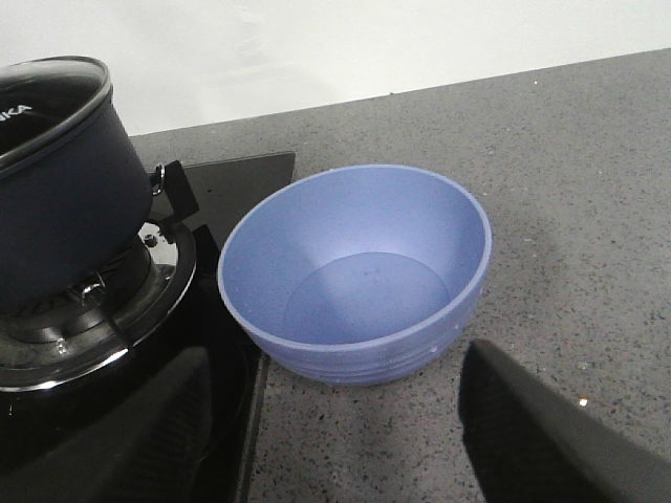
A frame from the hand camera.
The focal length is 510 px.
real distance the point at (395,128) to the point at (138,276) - 11 inches.
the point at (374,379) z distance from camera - 10 inches.
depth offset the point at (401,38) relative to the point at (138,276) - 7 inches.
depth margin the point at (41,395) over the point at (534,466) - 10 inches.
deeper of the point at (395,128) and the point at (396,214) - The point at (395,128).
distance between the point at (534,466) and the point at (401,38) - 21 inches.
